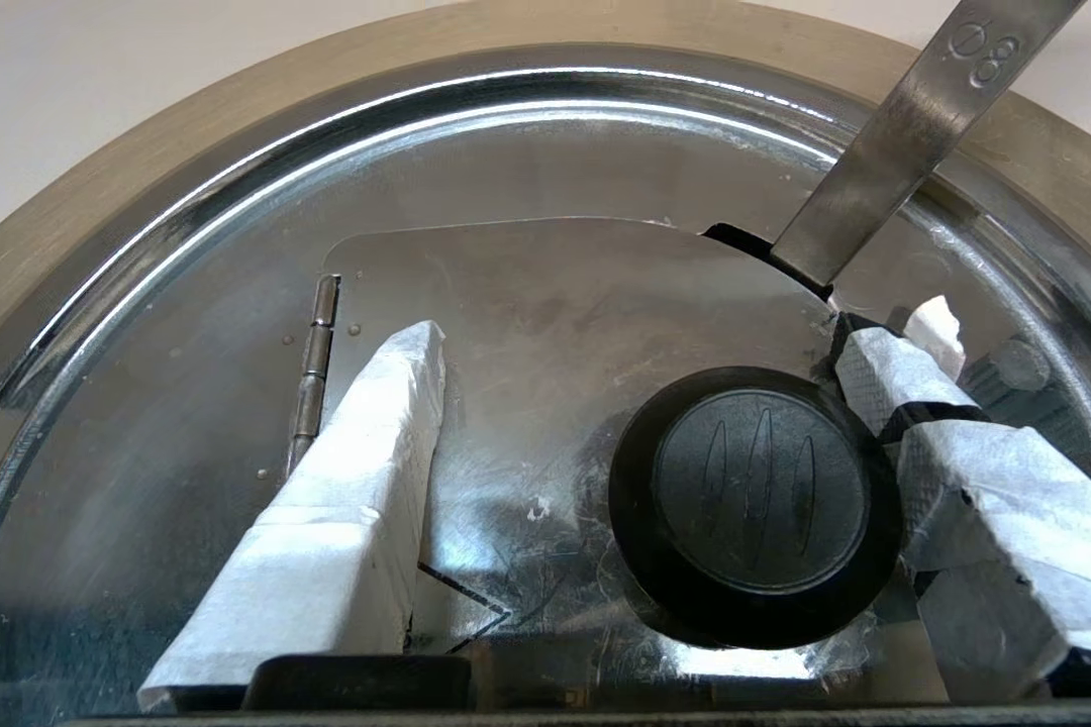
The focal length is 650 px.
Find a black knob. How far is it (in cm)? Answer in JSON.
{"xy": [760, 505], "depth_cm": 9.0}
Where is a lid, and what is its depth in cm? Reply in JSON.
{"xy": [547, 283], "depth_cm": 12.9}
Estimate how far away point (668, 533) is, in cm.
8.9
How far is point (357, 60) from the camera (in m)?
0.17
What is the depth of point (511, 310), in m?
0.12
